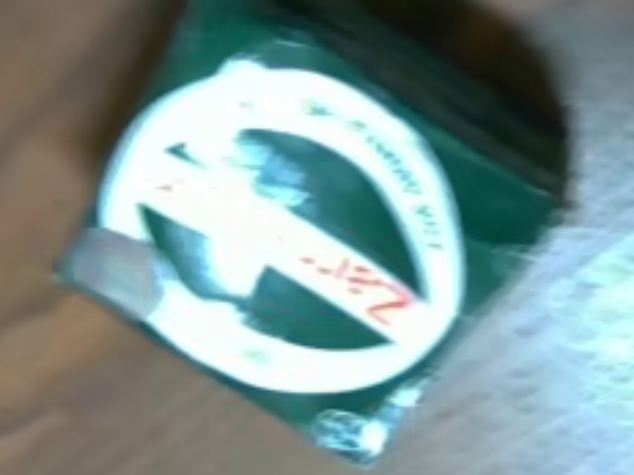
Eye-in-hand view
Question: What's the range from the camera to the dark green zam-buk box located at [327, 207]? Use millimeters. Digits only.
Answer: 133

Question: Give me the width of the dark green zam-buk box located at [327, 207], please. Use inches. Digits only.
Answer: 2.3

